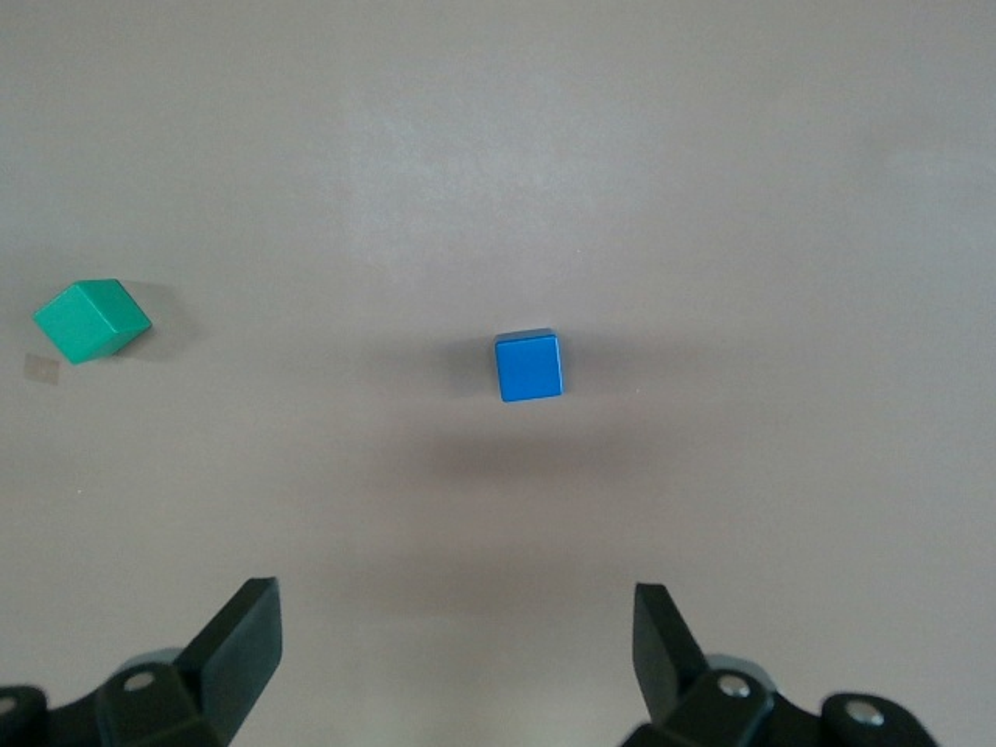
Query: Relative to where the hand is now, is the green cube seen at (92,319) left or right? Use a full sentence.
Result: The lateral correction needed for the green cube seen at (92,319) is to the left.
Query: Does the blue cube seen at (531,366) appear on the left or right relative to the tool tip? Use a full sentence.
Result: Compared with the jaws, the blue cube seen at (531,366) is off to the right.
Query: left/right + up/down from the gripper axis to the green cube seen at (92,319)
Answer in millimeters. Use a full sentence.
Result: To center the green cube seen at (92,319) on the tool axis, the gripper moves 308 millimeters left and 68 millimeters up.
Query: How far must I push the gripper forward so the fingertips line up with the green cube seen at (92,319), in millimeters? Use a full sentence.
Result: Depth-wise, along the approach, the green cube seen at (92,319) lies in front of the fingers by 318 millimeters.
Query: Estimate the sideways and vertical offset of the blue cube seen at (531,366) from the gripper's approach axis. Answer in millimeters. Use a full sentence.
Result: To line the gripper up with the blue cube seen at (531,366) in its own frame, it should move 37 millimeters right and 31 millimeters up.
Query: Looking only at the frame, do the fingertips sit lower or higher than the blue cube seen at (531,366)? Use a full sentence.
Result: In the frame, the fingertips appear lower than the blue cube seen at (531,366).
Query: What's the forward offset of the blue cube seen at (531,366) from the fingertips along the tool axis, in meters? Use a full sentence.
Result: The blue cube seen at (531,366) lies ahead of the gripper tips, along the gripper axis, by 0.320 meters.
